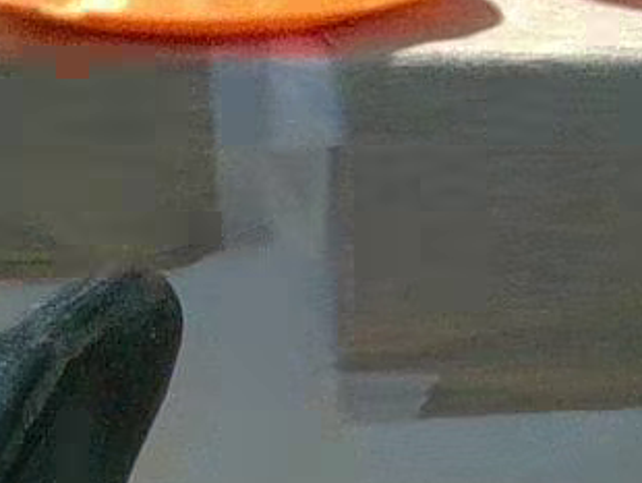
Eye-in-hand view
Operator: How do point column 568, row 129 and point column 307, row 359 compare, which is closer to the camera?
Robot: point column 568, row 129
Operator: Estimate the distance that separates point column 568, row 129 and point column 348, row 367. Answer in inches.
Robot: 5.8
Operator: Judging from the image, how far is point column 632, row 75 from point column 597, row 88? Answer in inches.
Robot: 0.6
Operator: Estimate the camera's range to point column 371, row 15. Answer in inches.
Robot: 14.2
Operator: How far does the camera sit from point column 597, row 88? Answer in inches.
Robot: 12.8
